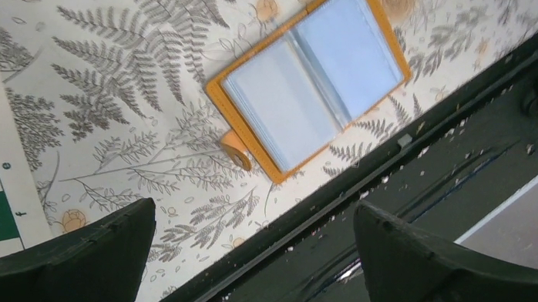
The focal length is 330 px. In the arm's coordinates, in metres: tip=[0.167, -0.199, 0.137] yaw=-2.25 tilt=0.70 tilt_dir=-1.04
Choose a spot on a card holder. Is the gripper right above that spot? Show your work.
Card holder: at (317, 73)
Where the gripper would land: (209, 153)
Gap right in the picture ≈ 0.087 m
Gap up in the picture ≈ 0.063 m
Picture right, in the arm's axes = (cos(yaw), sin(yaw)) = (cos(-2.25), sin(-2.25)) = (-0.628, -0.778)
Picture up, in the arm's axes = (-sin(yaw), cos(yaw)) = (0.778, -0.628)
Move = gap right × picture right + gap up × picture up = 0.087 × (-0.628, -0.778) + 0.063 × (0.778, -0.628) = (-0.006, -0.107) m
Goal = tip + move = (0.167, -0.199) + (-0.006, -0.107) = (0.161, -0.306) m
Distance to move = √((-0.006)² + (-0.107)²) = 0.107 m
Lined up (within 0.02 m)? 0.107 ≥ 0.02, so no
